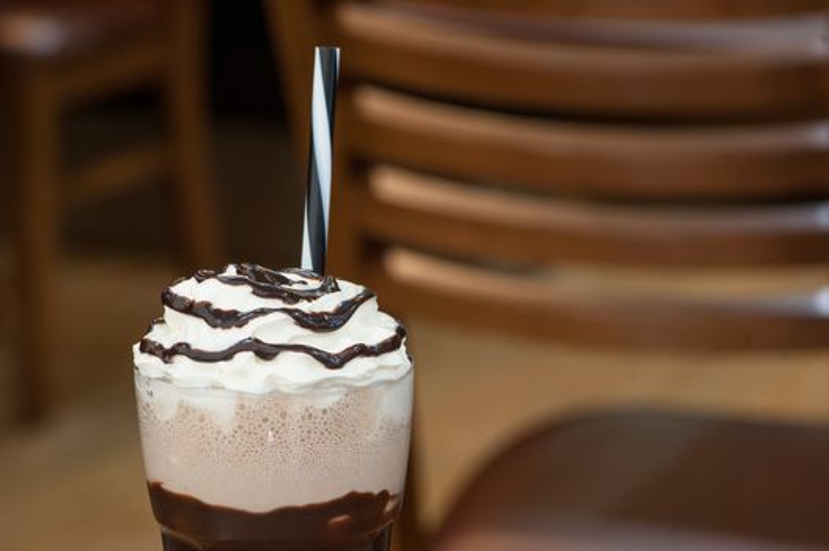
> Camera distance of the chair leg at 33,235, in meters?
2.814
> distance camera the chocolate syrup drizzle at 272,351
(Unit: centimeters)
85.1
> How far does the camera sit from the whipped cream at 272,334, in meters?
0.865
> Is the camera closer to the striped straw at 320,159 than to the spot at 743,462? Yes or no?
Yes.
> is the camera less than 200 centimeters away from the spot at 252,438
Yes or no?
Yes.
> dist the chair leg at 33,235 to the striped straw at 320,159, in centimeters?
197.1
